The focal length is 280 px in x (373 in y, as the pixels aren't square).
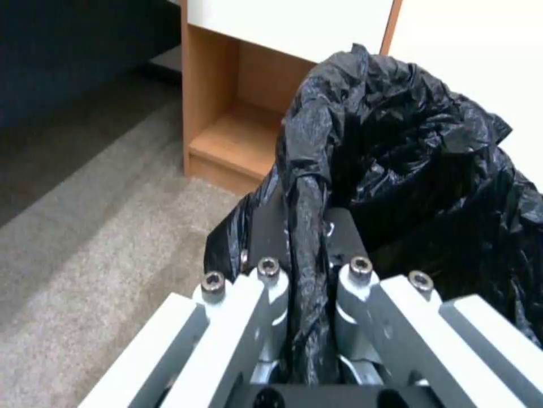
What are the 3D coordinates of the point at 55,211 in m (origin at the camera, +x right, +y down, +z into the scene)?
(-0.440, 0.013, 0.559)

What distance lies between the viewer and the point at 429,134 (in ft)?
0.56

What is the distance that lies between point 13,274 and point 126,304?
196 millimetres

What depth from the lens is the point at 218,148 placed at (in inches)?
26.78

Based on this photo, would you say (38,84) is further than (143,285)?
No

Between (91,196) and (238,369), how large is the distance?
66.1 centimetres

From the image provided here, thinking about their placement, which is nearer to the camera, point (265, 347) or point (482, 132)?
point (265, 347)

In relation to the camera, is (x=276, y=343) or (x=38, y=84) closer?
(x=276, y=343)

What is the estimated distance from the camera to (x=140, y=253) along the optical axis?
526mm

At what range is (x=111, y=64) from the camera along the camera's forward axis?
0.52 m

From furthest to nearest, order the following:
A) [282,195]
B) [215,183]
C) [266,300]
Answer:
[215,183] > [282,195] > [266,300]

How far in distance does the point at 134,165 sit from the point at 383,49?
596mm

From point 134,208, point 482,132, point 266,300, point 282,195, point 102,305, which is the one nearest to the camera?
point 266,300

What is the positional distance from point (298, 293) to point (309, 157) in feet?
0.14

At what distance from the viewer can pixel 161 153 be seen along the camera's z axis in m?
0.74

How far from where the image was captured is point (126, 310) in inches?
17.69

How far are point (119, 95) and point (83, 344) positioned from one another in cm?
70.5

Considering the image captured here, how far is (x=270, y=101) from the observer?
0.88 metres

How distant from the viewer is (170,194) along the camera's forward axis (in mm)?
649

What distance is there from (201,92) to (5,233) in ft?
1.43

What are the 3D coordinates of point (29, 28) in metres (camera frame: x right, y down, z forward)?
(-0.325, -0.176, 0.368)

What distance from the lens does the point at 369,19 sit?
45.0 cm

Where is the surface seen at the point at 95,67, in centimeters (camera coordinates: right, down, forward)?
(-31.1, -18.0, 48.4)
